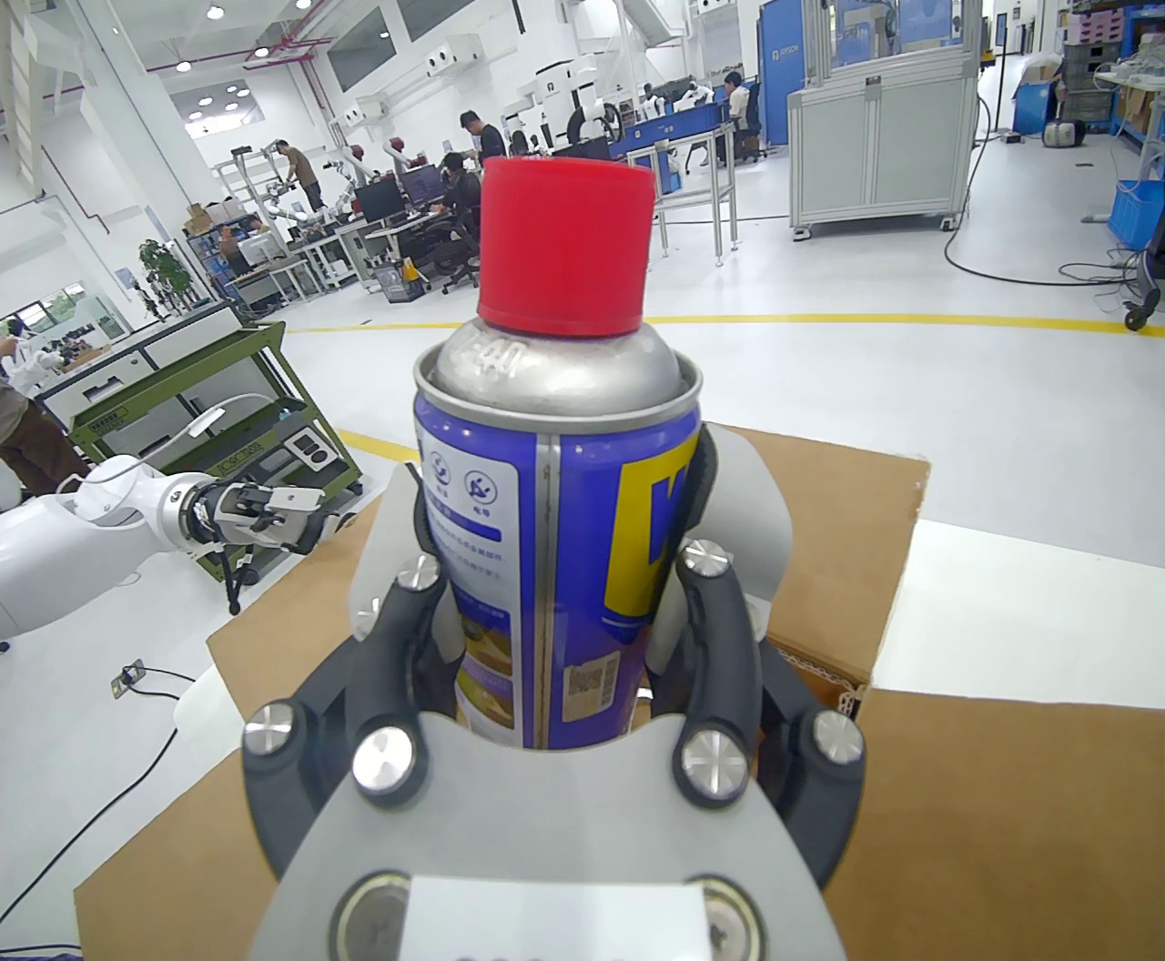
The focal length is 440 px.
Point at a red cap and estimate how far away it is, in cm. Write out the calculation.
Pixel: (564, 228)
Edge pixels: (558, 335), (571, 159)
Size in the image = sqrt((571 - 558)**2 + (335 - 159)**2) = 176 px
True size ~ 2.8 cm
Distance from the camera = focal length * true size / size in the image = 440 * 2.8 / 176 = 7.0 cm
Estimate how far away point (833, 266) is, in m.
2.36
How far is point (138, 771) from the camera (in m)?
1.06
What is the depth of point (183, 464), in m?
1.45
